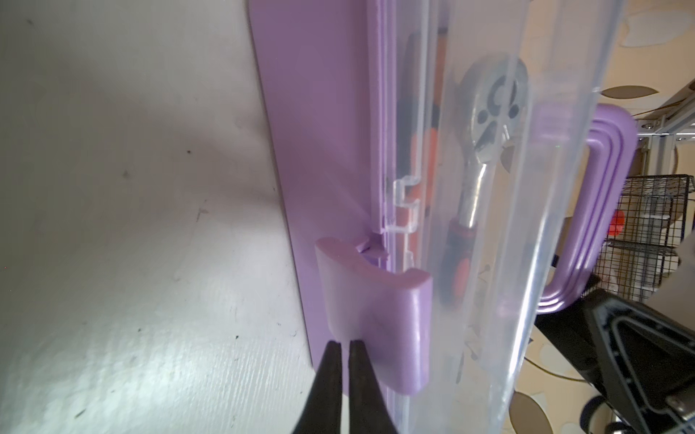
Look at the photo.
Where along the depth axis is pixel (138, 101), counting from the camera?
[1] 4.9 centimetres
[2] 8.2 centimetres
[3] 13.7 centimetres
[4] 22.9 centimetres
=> 2
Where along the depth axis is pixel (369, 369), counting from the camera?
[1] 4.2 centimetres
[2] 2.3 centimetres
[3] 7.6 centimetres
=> 3
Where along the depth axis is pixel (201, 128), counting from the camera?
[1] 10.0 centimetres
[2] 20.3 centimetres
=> 1
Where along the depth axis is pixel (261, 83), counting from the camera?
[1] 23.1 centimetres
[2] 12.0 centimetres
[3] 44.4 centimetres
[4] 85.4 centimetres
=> 2
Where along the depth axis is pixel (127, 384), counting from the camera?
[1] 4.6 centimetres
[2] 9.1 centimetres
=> 2
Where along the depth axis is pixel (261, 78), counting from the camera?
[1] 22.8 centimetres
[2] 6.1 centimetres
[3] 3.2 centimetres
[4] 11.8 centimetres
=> 4
